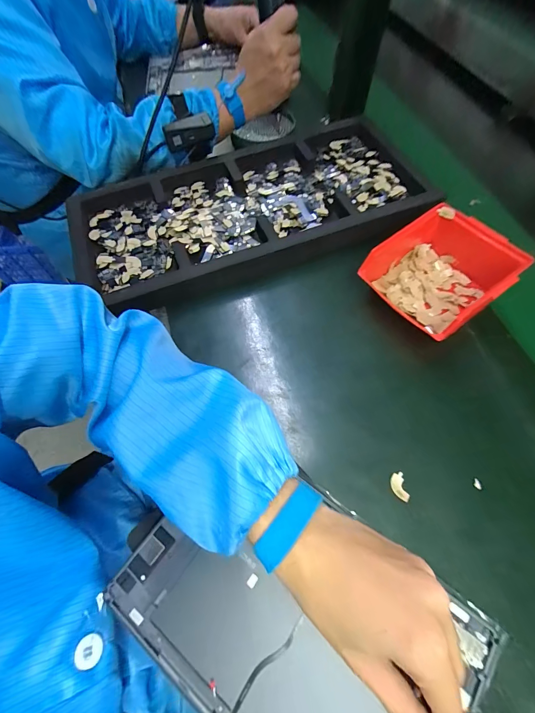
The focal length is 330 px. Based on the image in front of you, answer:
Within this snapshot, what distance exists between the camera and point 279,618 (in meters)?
0.25

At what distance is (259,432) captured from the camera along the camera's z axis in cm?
23.9

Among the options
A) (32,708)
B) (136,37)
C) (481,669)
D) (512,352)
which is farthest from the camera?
(136,37)

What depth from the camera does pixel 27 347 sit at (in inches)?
8.88

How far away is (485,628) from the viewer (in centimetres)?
24.4

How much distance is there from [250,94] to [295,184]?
0.15 metres

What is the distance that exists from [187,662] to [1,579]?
0.14 meters

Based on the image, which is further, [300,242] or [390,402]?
[300,242]

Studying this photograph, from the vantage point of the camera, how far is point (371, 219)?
42.4 centimetres

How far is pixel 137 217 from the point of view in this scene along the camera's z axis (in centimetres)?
46.8

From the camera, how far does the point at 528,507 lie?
11.50 inches

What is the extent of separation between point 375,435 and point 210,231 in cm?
32.9

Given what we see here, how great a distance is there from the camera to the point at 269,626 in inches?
9.87

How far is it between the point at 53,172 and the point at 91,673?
0.67 m

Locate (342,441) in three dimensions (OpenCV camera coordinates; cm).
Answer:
(7.4, 8.5, 32.4)

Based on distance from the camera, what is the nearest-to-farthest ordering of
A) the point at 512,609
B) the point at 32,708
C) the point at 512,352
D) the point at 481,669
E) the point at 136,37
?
1. the point at 32,708
2. the point at 481,669
3. the point at 512,609
4. the point at 512,352
5. the point at 136,37

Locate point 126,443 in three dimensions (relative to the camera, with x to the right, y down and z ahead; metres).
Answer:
(-0.102, 0.063, 0.235)

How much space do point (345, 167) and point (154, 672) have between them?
639 millimetres

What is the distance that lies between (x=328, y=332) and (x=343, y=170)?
26.8cm

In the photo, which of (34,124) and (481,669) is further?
(34,124)

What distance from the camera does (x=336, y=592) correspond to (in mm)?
189

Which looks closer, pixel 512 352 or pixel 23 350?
pixel 23 350

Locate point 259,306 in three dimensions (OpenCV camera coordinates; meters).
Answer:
(-0.010, -0.061, 0.404)
